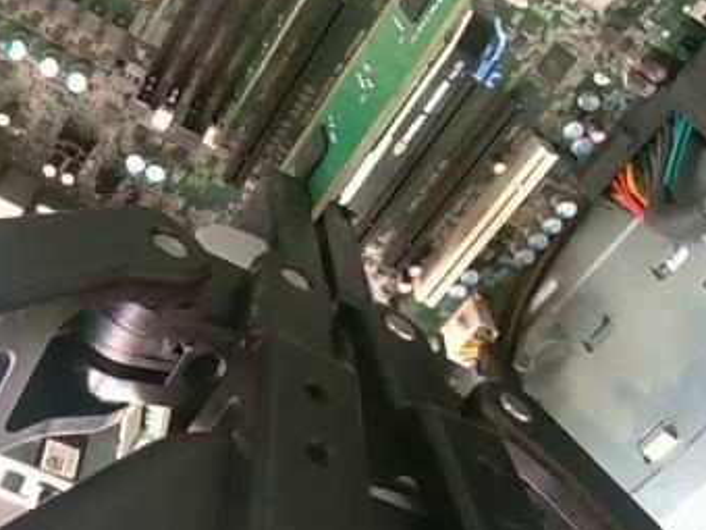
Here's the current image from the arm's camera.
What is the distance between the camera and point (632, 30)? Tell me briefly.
Estimated at 33.3 cm.
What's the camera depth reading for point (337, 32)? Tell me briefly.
32.1 cm or so.
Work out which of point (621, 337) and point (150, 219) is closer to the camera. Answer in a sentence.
Point (150, 219) is closer to the camera.
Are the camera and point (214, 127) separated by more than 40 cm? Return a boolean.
False
